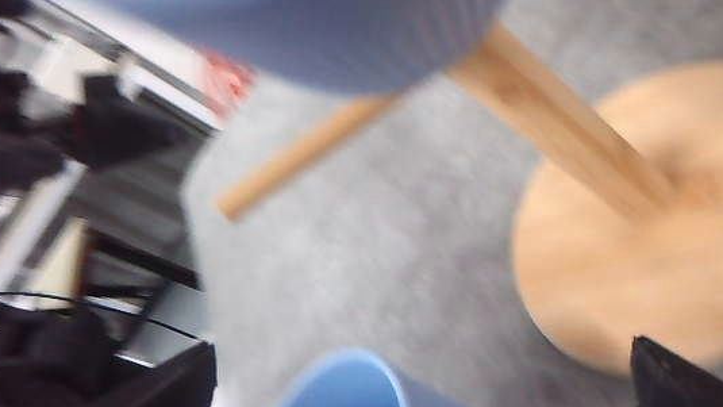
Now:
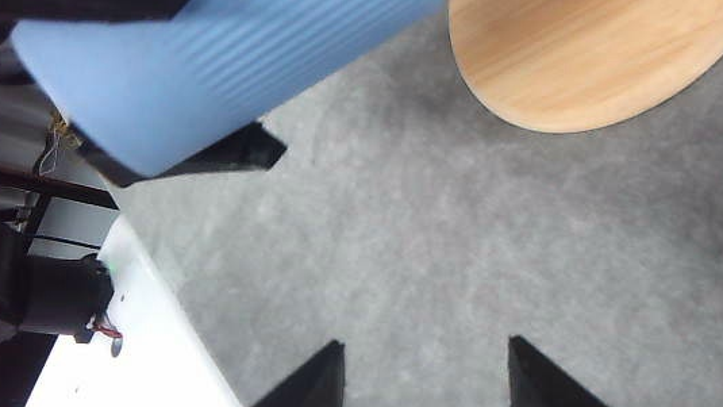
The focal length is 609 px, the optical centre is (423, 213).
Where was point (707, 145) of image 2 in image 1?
out of view
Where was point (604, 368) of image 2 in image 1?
out of view
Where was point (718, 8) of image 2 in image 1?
out of view
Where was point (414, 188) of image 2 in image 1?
[455, 387]
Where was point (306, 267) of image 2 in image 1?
out of view
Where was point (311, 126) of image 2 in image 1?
[381, 295]
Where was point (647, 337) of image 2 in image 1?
out of view
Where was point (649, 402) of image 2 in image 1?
out of view
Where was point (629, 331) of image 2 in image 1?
out of view
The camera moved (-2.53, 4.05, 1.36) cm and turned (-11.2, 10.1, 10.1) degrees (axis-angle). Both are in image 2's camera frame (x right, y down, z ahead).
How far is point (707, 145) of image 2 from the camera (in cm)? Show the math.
In image 1: out of view, so can't triangulate
Depth by eye ≈ 22.4 cm
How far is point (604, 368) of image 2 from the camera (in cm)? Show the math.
In image 1: out of view, so can't triangulate
Depth by eye ≈ 23.1 cm
